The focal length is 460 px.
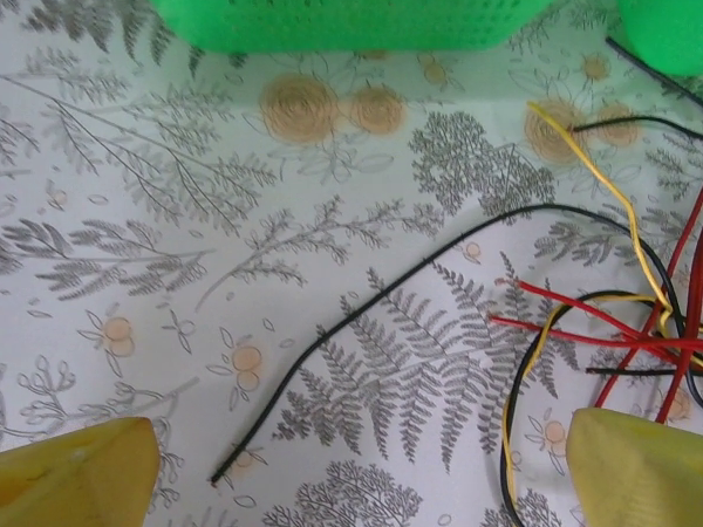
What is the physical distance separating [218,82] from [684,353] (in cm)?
27.3

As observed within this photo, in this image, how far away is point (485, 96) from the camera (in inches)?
10.17

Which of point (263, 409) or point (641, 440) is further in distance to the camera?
point (263, 409)

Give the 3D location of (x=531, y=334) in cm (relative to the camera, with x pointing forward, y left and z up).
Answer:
(23.4, -9.3, -3.7)

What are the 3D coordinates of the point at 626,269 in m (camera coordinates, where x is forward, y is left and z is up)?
(0.251, -0.152, -0.004)

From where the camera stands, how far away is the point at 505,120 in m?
0.257

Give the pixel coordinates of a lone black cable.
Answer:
(362, 310)

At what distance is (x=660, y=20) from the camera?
0.250 m

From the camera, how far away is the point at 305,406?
8.18 inches

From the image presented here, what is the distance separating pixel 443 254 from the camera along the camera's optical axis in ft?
0.769

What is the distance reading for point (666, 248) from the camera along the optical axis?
258 millimetres

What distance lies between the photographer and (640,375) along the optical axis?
0.749 ft

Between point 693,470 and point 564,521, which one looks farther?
point 564,521

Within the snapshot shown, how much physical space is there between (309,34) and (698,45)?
0.209 m

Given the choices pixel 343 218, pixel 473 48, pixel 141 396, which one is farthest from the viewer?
pixel 473 48

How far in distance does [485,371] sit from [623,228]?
0.116m

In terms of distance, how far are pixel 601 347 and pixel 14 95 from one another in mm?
317

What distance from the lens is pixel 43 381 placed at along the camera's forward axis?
19.2cm
